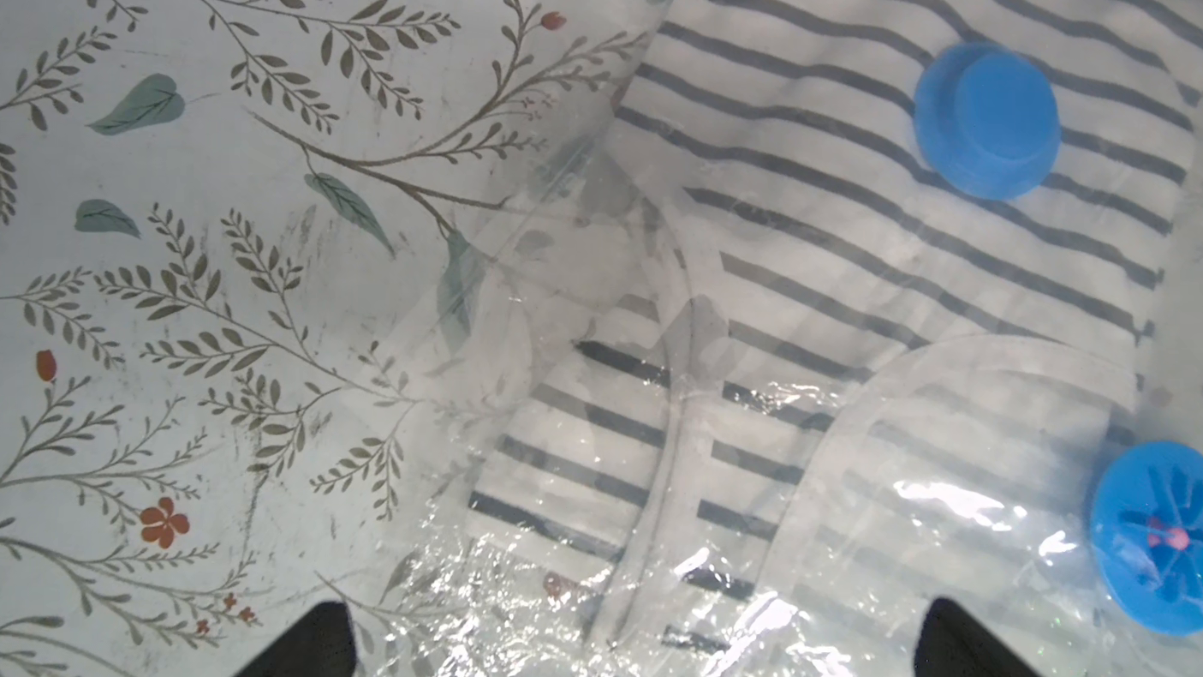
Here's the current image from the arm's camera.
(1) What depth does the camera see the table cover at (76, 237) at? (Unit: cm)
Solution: ~19.7 cm
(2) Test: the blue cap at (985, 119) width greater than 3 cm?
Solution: yes
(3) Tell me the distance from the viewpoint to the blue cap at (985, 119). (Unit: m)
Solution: ~0.200 m
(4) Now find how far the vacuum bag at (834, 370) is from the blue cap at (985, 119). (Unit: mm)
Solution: ~98 mm
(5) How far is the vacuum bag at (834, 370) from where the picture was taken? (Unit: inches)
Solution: ~7.7 in
